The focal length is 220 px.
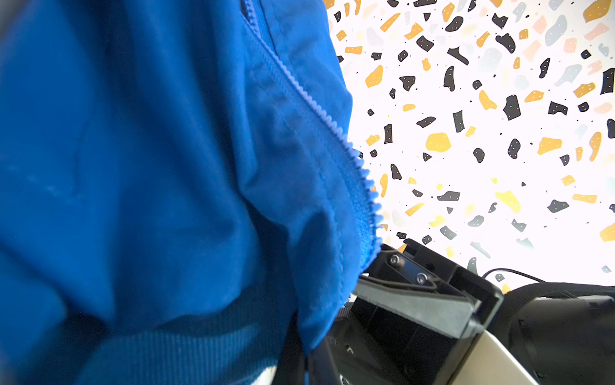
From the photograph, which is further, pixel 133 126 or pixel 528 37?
pixel 528 37

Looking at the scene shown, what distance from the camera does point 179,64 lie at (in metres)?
0.065

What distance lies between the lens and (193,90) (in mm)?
67

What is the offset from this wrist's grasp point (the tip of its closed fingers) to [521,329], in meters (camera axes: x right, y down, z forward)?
(0.152, 0.031, 0.055)

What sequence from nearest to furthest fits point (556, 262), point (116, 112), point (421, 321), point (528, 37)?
point (116, 112), point (421, 321), point (528, 37), point (556, 262)

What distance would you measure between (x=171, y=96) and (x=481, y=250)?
80.4cm

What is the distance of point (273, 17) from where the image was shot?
120 millimetres

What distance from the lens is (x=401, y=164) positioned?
0.645 metres

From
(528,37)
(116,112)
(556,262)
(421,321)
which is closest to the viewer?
(116,112)

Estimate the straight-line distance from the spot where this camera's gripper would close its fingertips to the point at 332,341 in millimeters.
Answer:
32

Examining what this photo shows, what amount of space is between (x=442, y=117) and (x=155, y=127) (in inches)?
28.58

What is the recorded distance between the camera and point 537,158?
573mm

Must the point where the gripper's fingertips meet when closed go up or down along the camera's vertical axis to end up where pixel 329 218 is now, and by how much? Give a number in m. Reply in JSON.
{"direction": "up", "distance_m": 0.046}

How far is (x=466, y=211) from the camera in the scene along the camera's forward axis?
2.043ft

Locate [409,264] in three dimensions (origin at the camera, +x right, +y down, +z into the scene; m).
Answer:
(0.069, 0.037, 0.141)

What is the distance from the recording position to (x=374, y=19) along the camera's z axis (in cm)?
60.7

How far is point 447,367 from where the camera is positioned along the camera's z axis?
120 millimetres

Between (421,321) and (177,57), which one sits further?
(421,321)

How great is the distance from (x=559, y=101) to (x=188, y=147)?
864 mm

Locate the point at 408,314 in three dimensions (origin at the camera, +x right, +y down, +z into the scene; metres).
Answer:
(0.053, 0.052, 0.108)

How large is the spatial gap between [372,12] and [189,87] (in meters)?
0.749

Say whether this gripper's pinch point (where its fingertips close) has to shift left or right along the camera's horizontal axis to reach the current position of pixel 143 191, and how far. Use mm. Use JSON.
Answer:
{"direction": "left", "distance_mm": 49}

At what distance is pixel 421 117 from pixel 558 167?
0.362m

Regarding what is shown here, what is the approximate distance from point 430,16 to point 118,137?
0.784 metres

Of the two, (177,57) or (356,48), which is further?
(356,48)

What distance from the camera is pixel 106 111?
6.4 centimetres

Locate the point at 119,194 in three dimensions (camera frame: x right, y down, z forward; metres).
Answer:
(-0.056, -0.003, 0.065)
